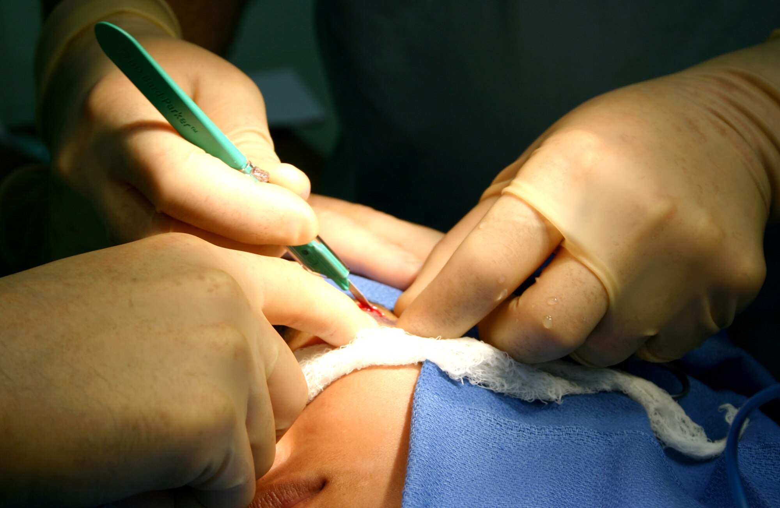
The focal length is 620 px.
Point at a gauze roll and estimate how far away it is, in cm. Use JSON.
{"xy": [507, 378], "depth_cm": 25.5}
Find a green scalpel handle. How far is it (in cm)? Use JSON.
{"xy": [167, 94], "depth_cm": 23.3}
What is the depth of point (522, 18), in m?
0.348
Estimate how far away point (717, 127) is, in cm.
27.2
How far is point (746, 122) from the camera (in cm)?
27.8
